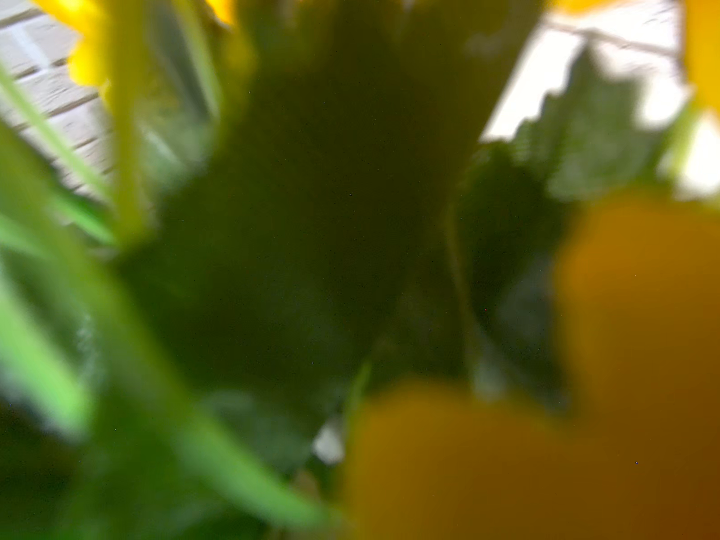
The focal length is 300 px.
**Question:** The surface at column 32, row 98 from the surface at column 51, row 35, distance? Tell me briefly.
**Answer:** ~7.6 centimeters

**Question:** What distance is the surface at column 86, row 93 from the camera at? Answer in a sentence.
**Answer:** It's roughly 43.6 centimeters from the lens.

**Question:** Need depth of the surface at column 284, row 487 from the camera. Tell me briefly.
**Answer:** Somewhere near 6.5 centimeters.

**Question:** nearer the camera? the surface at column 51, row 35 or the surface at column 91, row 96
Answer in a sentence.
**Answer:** Pretty sure it's the surface at column 51, row 35.

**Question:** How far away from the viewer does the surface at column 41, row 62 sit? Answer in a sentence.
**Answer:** The surface at column 41, row 62 sits about 38.4 centimeters away.

